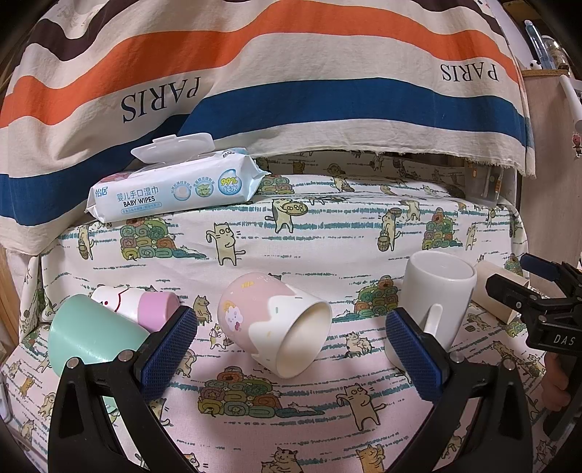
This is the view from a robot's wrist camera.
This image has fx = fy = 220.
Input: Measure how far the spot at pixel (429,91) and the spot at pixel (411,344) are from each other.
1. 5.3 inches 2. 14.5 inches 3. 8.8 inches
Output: 2
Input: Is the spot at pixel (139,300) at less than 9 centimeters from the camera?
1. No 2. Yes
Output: 1
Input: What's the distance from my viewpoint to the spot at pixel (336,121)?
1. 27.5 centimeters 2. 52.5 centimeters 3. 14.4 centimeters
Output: 1
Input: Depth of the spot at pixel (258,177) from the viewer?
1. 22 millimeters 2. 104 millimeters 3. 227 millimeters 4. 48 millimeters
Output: 3
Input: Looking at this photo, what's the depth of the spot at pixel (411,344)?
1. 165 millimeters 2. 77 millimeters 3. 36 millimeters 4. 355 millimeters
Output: 2
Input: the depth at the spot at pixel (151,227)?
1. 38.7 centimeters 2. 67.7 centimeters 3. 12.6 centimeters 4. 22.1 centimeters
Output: 4
